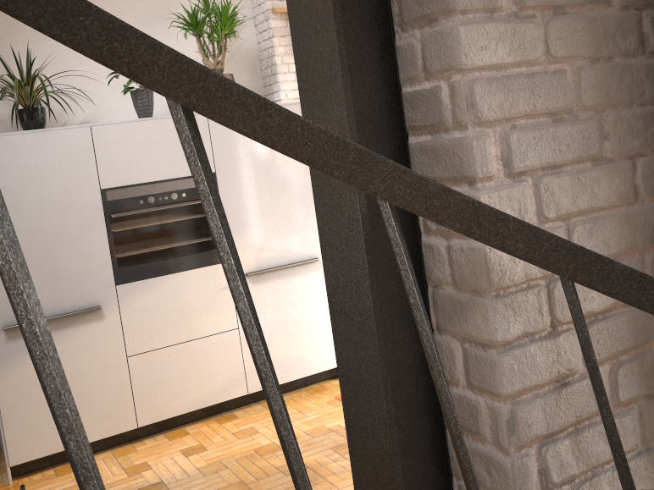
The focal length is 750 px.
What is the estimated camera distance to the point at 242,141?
196 inches

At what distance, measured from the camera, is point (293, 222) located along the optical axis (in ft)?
17.0

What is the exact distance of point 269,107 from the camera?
0.74 metres

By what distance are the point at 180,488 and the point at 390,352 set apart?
330 centimetres

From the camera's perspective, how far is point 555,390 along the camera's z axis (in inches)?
40.6

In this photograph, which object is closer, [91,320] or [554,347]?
[554,347]

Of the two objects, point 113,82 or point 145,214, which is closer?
point 145,214

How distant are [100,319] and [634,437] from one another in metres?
3.96

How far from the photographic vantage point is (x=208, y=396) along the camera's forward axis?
4.98m

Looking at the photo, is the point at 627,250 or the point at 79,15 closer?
the point at 79,15

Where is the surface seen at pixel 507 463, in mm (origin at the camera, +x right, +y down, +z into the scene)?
(236, 285, 1005)

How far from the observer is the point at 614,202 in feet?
3.51

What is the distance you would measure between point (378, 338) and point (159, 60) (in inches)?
19.6

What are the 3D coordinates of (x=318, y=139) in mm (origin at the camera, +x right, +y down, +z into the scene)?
(-8, -110, 773)

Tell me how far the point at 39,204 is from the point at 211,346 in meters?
1.41

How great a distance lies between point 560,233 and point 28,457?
4.21 meters

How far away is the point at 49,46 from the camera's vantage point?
5.11 metres

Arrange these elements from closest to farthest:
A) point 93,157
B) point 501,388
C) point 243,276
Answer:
point 243,276
point 501,388
point 93,157

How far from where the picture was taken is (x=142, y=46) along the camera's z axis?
0.67 m

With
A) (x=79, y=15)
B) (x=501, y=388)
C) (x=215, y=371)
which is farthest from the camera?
(x=215, y=371)

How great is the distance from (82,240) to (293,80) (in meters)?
2.06

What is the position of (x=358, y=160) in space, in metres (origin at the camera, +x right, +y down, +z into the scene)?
(0.03, -0.09, 0.80)

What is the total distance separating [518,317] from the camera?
99cm
